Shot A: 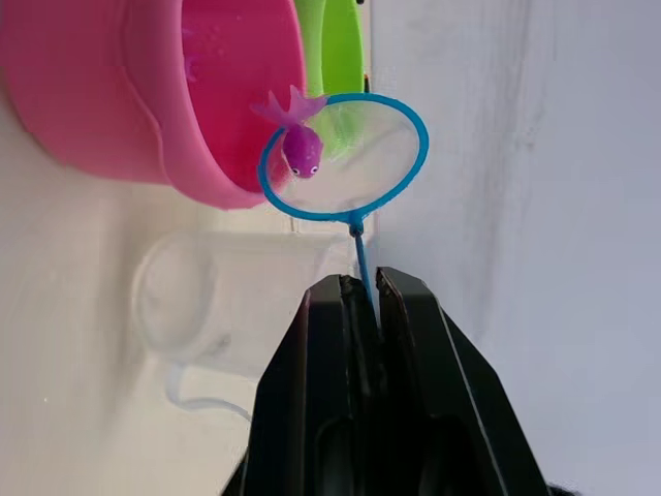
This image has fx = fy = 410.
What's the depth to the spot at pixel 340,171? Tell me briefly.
Close to 17.4 centimetres.
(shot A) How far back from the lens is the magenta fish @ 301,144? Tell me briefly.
About 17.4 centimetres from the camera.
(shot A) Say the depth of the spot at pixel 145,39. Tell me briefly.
Close to 12.5 centimetres.
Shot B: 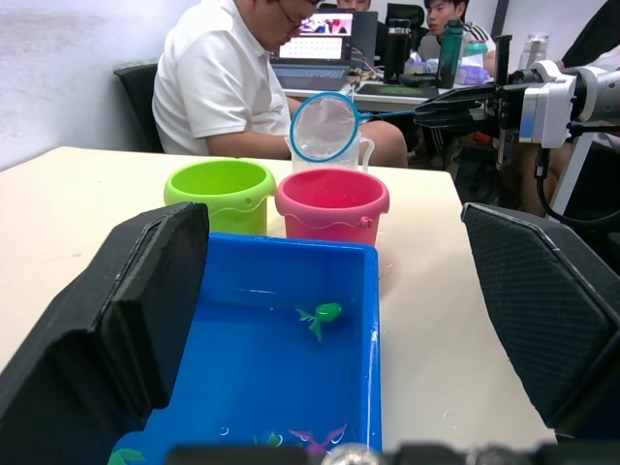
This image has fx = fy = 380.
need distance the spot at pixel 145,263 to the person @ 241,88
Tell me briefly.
Roughly 91.9 centimetres.
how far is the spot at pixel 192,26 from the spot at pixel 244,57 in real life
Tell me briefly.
Just about 13.1 centimetres.
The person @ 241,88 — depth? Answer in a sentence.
Its depth is about 90.6 centimetres.
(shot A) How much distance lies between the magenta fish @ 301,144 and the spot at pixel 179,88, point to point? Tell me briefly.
Roughly 5.5 centimetres.
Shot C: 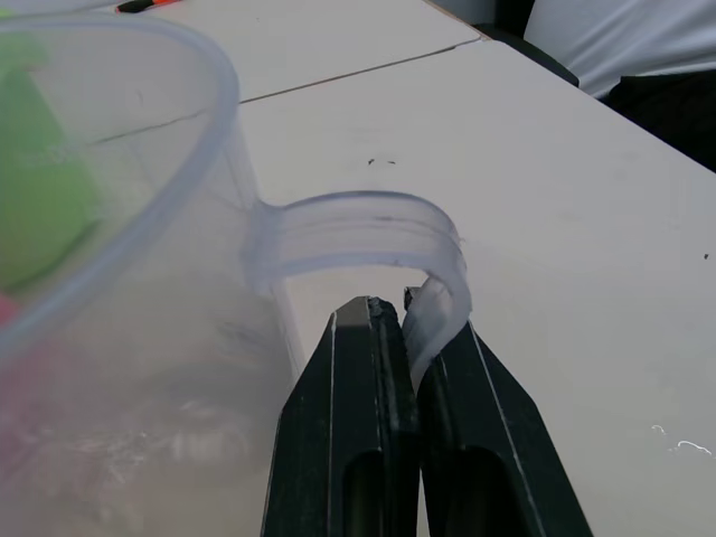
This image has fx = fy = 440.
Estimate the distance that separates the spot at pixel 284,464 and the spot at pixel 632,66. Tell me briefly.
Close to 75.1 centimetres.
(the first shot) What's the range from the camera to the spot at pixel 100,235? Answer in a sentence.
It's roughly 22.3 centimetres from the lens.
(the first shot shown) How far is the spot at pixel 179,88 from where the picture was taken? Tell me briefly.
About 13.6 centimetres from the camera.
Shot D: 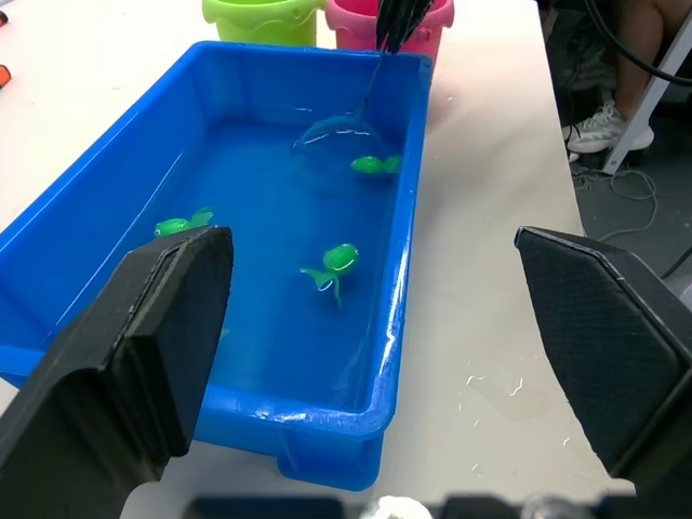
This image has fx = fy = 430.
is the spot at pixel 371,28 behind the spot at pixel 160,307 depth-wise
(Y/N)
Y
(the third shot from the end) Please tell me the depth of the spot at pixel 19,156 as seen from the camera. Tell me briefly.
Around 71.8 centimetres.
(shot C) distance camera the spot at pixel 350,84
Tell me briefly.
About 29.3 centimetres from the camera.
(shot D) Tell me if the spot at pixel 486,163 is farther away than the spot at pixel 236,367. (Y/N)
Y
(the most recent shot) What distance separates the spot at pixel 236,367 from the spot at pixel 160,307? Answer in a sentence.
They're about 17.4 centimetres apart.
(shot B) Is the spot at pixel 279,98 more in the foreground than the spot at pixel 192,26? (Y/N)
N
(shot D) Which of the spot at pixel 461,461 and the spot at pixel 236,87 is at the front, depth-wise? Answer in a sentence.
The spot at pixel 461,461 is the nearer one.
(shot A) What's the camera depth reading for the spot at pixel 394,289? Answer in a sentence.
That's 7.6 centimetres.
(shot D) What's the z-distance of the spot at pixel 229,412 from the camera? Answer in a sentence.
It's about 14.9 centimetres away.
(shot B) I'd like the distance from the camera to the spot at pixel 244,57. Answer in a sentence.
The camera is 90.2 centimetres from the spot at pixel 244,57.
